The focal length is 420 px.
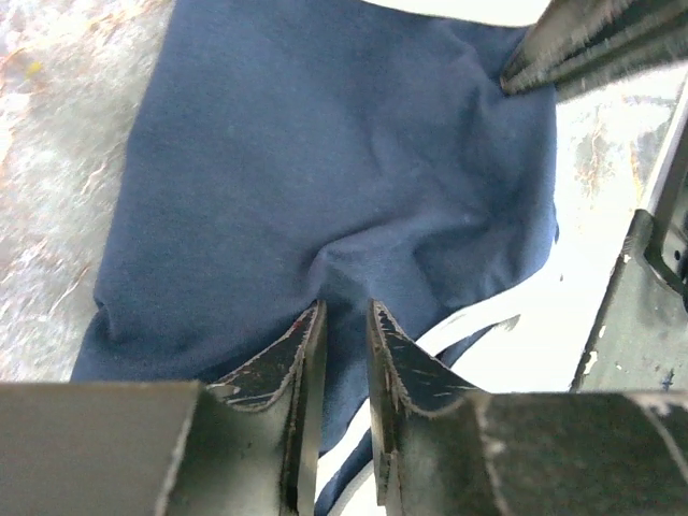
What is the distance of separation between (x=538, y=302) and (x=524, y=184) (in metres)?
0.092

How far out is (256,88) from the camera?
0.140 metres

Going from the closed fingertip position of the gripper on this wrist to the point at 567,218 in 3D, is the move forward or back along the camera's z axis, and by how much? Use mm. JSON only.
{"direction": "forward", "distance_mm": 65}

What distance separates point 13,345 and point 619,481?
141mm

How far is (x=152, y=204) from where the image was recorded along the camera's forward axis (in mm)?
126

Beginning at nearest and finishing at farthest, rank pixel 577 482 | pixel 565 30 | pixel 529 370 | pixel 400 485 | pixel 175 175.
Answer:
pixel 577 482 → pixel 400 485 → pixel 565 30 → pixel 175 175 → pixel 529 370

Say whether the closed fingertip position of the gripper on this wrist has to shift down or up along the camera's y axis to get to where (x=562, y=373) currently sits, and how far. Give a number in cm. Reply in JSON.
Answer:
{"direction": "down", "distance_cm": 3.8}

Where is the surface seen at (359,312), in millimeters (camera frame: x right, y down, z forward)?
(3, 19, 150)

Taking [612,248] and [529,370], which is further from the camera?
[612,248]

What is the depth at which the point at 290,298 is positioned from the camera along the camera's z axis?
14.2 centimetres

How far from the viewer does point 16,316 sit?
11.6 cm

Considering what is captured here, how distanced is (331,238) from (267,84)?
0.056 m

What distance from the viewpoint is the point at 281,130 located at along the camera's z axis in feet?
0.468

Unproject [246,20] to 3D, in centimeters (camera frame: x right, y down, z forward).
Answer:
(-3.5, -8.0, 14.0)

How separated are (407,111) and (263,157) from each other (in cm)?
5.5

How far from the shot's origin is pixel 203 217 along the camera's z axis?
0.434 feet

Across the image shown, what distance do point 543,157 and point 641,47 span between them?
0.035m

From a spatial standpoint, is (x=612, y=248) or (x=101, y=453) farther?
(x=612, y=248)

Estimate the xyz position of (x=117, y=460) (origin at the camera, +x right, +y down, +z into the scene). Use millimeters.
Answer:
(-18, 16, 33)

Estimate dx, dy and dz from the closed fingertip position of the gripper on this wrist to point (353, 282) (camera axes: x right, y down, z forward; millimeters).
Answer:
(3, -11, -1)

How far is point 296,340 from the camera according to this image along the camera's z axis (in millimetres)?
111

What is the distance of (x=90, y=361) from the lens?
0.118 meters

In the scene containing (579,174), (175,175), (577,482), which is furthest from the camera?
(579,174)

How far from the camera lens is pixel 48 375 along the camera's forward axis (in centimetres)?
11.8

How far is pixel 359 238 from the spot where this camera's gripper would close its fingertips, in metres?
0.027

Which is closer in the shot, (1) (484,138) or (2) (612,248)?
(1) (484,138)

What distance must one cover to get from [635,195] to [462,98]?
6.36 inches
